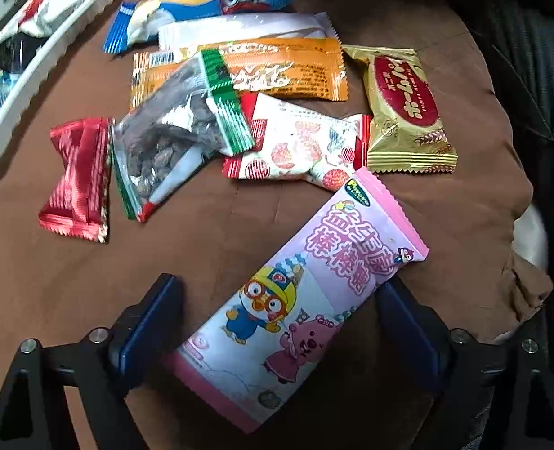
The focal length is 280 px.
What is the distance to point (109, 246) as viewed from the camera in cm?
13.7

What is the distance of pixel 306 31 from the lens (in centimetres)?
15.3

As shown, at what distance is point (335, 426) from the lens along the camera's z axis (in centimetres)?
11.5

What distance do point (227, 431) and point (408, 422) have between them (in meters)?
0.097

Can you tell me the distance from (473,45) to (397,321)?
258 millimetres

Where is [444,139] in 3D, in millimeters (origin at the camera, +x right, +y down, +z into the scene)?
(99, -49, 139)

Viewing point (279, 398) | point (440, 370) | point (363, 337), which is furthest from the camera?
point (363, 337)

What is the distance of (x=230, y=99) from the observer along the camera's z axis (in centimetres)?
12.8

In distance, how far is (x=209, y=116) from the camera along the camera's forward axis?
127 mm

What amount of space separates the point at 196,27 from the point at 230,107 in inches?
3.32

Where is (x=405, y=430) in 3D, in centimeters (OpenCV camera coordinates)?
(7.1, 11.6, 11.2)

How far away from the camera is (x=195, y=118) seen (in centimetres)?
12.7

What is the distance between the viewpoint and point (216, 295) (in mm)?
132

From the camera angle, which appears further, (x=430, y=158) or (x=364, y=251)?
(x=430, y=158)

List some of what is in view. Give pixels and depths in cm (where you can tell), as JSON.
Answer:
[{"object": "orange pack", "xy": [269, 70], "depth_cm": 14.4}, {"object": "gold pack", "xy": [406, 113], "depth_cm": 13.8}, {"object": "pink pack", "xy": [301, 301]}]

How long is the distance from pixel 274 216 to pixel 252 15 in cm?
13.8

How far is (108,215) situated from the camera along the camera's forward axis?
14.1cm

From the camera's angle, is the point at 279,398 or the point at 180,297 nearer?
the point at 279,398
